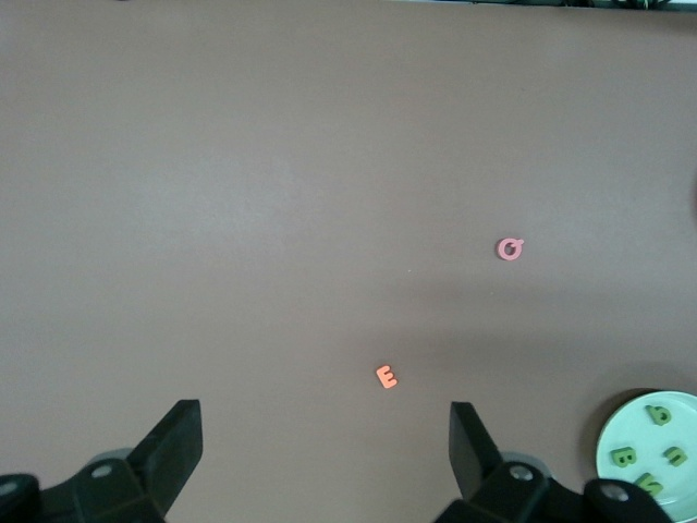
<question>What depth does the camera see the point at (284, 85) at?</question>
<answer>The point at (284, 85) sits about 0.613 metres away.</answer>
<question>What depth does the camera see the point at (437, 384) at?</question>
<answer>The point at (437, 384) sits about 0.634 metres away.</answer>
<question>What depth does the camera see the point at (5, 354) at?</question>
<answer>The point at (5, 354) sits about 0.641 metres away.</answer>
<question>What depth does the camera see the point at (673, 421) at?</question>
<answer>The point at (673, 421) sits about 0.626 metres away.</answer>
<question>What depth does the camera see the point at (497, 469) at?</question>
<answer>The point at (497, 469) sits about 0.109 metres away.</answer>
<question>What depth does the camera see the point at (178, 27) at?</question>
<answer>The point at (178, 27) sits about 0.611 metres away.</answer>
